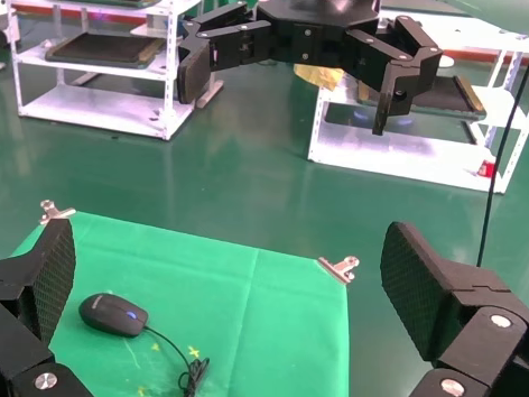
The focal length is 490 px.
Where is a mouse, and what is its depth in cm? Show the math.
Position in the image: (112, 316)
Endpoints: (81, 304), (145, 325)
Span in pixels = sqrt((145 - 81)^2 + (325 - 304)^2) = 67 px
Actual span ≈ 10.0 cm
Distance = focal length * actual span / span in pixels = 490 * 10.0 / 67 = 73.1 cm
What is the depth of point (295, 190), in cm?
228.0
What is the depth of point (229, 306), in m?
0.784
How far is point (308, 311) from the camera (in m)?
0.788
